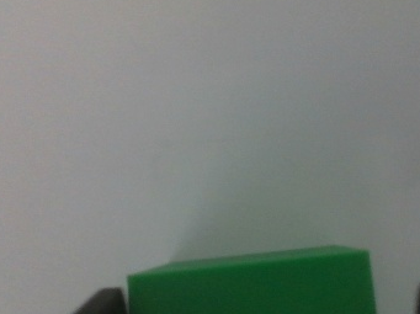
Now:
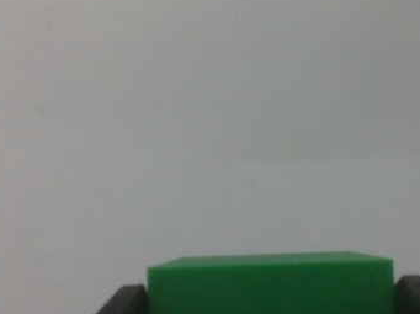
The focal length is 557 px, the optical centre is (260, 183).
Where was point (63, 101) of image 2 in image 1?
out of view
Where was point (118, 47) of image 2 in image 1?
[75, 156]
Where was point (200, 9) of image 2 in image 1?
[198, 90]
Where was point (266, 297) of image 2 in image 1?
moved
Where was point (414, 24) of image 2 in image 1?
out of view
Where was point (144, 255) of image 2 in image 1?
out of view
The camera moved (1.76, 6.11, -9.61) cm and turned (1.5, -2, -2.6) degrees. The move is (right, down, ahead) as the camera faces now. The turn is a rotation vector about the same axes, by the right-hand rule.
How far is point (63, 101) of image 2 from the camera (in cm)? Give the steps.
Match in image 1: out of view, so can't triangulate
Depth by eye ≈ 27.3 cm
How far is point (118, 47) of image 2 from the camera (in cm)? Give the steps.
Match in image 1: (75, 156)
Lens distortion: small
Without the rotation = (75, 156) rotated by (-1.5, 2, 2.6) degrees = (98, 163)
Parallax in y = 163 - 47 = 116 px
Pixels from centre = 163 - 183 = -20 px
Depth = (focal length × move down - pixels from centre × move ahead) / parallax = (557 × 6.11 - (-20) × (-9.61)) / 116 = (3403.27 - 192.2) / 116 = 3211.07 / 116 = 27.7 cm
